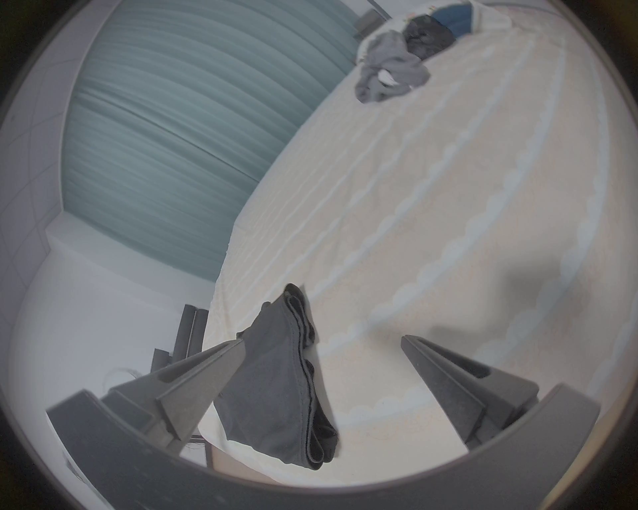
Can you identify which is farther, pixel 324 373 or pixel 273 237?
pixel 273 237

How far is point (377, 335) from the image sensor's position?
14.2 centimetres

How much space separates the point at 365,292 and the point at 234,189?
1680mm

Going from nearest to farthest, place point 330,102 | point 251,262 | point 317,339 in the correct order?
point 317,339 → point 251,262 → point 330,102

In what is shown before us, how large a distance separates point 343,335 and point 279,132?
1.554 m

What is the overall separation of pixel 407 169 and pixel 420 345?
0.195 metres

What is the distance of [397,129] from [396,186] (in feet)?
0.406

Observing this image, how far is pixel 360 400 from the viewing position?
121 millimetres

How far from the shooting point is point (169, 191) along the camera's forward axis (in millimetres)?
1289

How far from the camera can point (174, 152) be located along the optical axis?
3.545ft

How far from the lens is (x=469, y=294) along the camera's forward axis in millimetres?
98

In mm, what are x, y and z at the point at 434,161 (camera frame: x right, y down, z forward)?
(129, -104, 156)

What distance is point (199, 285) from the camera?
6.820ft

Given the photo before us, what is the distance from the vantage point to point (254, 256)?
50.7 centimetres

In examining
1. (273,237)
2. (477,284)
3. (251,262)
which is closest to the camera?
(477,284)

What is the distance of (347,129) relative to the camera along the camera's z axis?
365 millimetres

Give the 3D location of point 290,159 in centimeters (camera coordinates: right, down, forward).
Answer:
(-12.9, -43.9, 73.1)

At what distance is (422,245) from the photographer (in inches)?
5.57

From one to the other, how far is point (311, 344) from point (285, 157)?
96.2 cm

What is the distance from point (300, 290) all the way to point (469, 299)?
0.199m

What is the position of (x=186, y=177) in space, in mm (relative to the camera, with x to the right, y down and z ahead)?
(-1210, -714, 1266)

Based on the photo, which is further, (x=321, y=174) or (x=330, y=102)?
(x=330, y=102)
